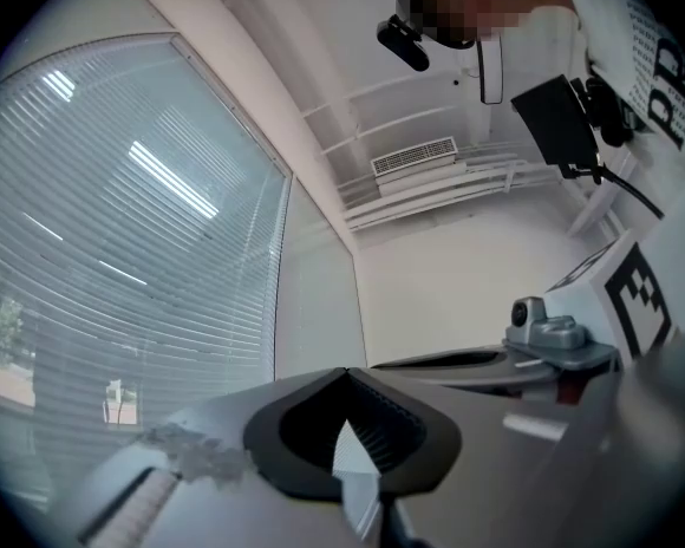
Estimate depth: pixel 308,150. It's about 1.52 metres away.
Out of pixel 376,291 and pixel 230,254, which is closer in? Looks like pixel 230,254.
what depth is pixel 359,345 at I'd estimate 1.56 metres.
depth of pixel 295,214 It's about 1.04 metres away.
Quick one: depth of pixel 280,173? 0.97 metres.
